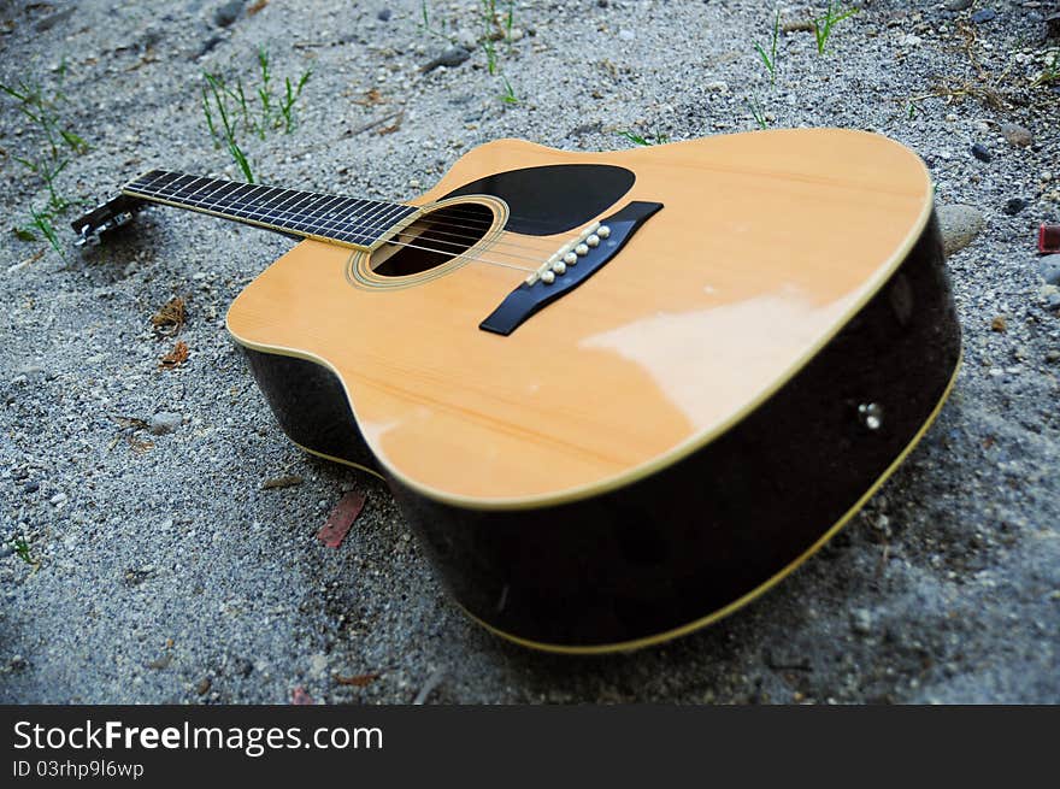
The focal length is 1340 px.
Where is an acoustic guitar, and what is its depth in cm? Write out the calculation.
Pixel: (604, 364)
Edge pixels: (74, 225), (953, 370)
Size in the image = √((953 - 74)² + (370 - 225)²) = 891 px
Actual size ≈ 68.4 cm
Depth = focal length · actual size / size in the image = 1340 · 68.4 / 891 = 102.9 cm
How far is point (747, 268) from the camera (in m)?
1.049
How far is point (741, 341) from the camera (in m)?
0.981
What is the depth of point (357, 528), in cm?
125.0
